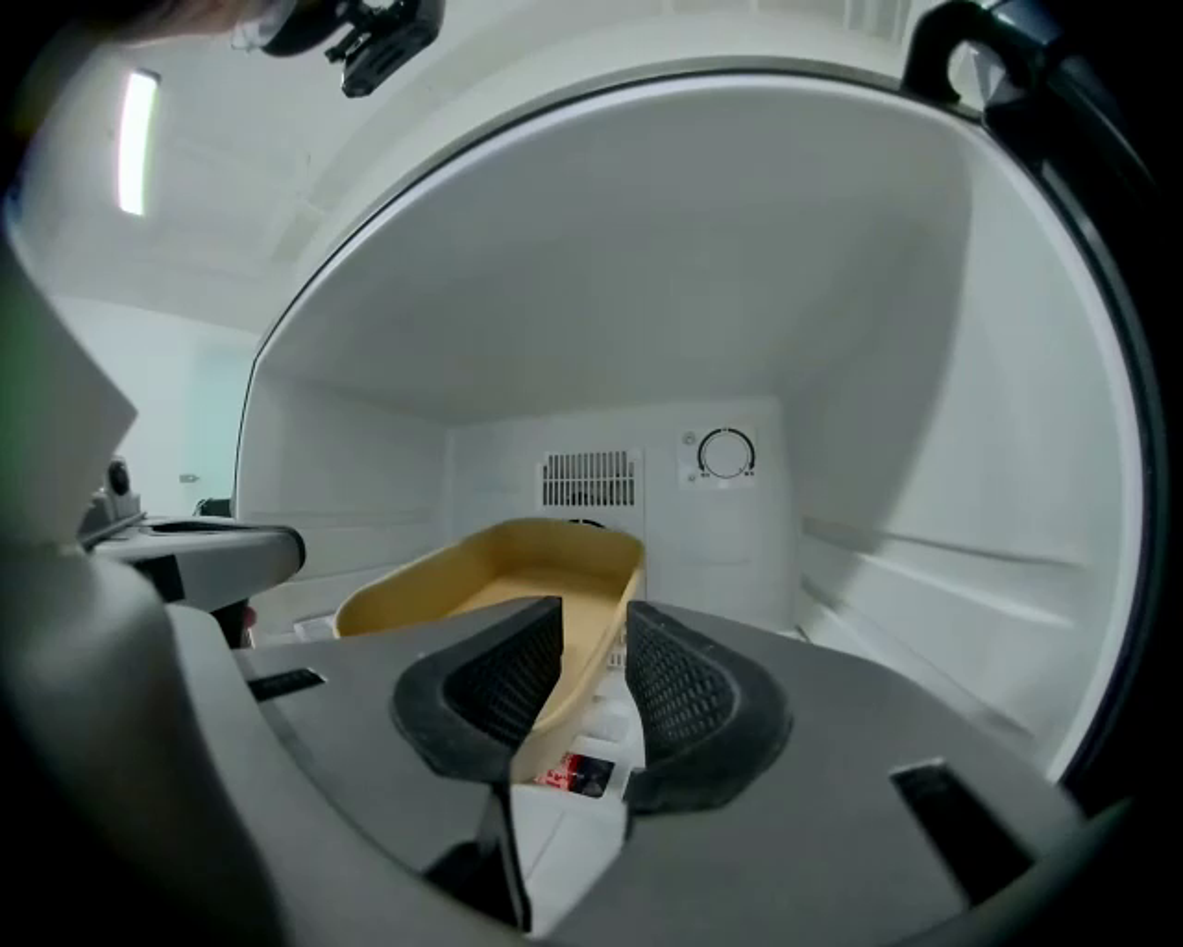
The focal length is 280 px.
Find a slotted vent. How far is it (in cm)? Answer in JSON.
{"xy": [597, 478], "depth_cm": 25.3}
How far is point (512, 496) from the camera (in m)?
0.28
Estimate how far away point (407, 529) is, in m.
0.26
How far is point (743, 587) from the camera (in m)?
0.20
